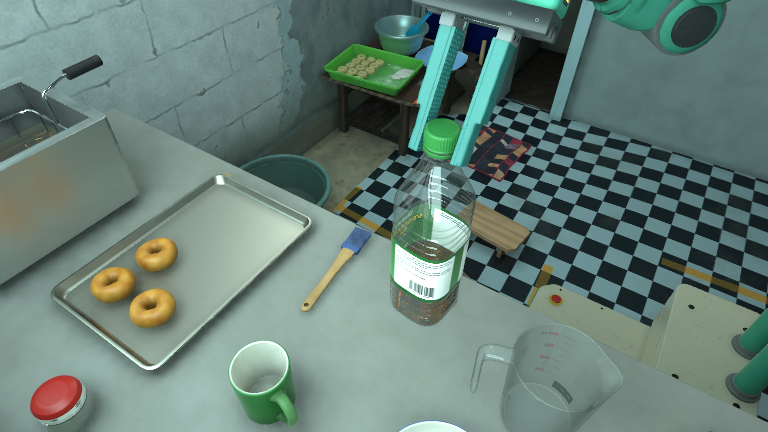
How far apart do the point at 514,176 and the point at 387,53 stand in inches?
36.56

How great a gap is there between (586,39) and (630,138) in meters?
0.627

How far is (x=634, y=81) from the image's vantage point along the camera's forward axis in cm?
259.3

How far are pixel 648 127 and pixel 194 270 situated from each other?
2617 mm

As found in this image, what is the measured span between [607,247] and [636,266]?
14.0cm

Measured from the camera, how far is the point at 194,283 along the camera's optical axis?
85.9cm

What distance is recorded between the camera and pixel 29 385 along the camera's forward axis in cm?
72.2

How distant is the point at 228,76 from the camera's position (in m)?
2.011

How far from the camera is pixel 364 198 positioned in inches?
93.76

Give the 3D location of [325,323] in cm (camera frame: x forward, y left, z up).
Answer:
(80.6, 9.6, -17.7)

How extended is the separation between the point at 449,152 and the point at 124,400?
1.957 ft

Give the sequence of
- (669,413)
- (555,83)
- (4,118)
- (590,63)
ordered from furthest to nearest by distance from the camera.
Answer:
(555,83) > (590,63) > (4,118) > (669,413)

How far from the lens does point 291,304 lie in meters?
0.832

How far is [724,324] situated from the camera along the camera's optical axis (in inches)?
55.03

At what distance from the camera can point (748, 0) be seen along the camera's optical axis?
2138 millimetres

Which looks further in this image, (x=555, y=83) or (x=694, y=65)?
(x=555, y=83)

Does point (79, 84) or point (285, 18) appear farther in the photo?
point (285, 18)

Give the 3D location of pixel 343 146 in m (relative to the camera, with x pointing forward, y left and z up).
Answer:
(2.686, 0.222, 0.381)

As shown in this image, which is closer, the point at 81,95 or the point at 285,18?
the point at 81,95

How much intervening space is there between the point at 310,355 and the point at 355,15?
7.309 feet

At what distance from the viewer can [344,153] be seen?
264.1 cm

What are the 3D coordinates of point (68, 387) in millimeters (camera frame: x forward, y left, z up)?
(656, 422, -230)

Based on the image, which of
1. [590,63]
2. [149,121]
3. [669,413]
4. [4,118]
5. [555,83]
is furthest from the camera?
[555,83]
